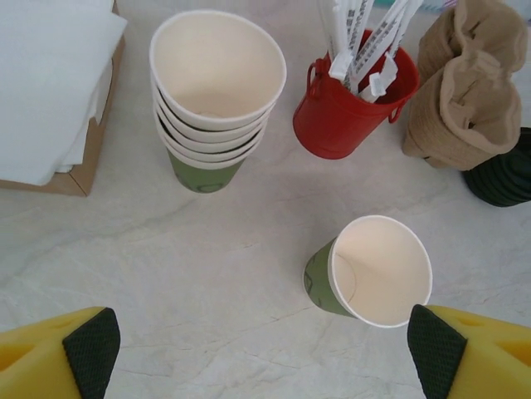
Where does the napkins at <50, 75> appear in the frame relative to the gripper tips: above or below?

above

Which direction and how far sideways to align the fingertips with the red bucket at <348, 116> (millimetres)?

88 mm right

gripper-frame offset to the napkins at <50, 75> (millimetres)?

193 mm left, 46 mm up, 248 mm forward

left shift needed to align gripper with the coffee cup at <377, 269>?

nope

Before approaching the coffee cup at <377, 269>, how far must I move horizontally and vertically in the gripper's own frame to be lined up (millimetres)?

119 mm right, 136 mm down

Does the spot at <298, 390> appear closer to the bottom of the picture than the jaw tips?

yep

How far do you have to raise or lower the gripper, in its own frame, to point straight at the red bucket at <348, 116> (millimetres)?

5 mm up

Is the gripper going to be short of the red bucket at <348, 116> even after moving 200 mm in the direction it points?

yep

